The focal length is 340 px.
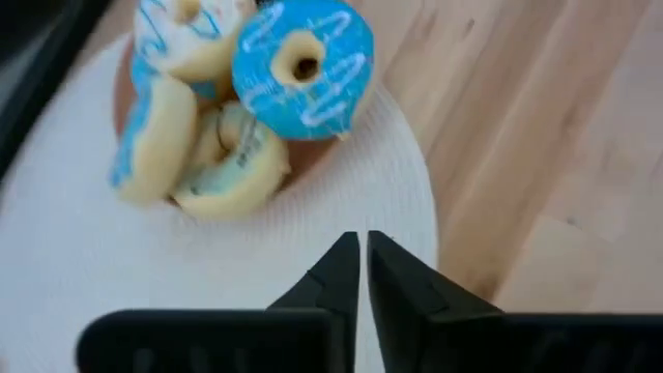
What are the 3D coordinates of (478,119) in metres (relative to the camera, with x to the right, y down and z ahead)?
(0.095, -0.047, 0.220)

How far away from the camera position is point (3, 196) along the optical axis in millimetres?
295

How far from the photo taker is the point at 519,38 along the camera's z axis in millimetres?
223

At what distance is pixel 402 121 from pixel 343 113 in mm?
61

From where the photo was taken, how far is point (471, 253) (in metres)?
0.21

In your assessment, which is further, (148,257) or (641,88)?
(148,257)

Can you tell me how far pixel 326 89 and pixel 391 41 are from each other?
0.09m

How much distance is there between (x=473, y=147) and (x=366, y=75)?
8.9 centimetres

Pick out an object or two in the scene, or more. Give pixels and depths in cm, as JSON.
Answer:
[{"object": "blue donut", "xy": [300, 67], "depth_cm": 19.2}]

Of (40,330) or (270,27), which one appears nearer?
(270,27)

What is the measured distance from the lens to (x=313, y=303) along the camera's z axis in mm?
62

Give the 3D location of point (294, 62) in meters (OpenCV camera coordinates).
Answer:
(-0.022, -0.072, 0.188)

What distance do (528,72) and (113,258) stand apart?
0.33 metres

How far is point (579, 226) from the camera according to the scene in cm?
19.8

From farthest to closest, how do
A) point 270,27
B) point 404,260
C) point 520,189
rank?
point 520,189, point 270,27, point 404,260

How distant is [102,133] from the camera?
28.2 cm

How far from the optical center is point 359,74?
0.18 metres

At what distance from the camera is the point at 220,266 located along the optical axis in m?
0.24
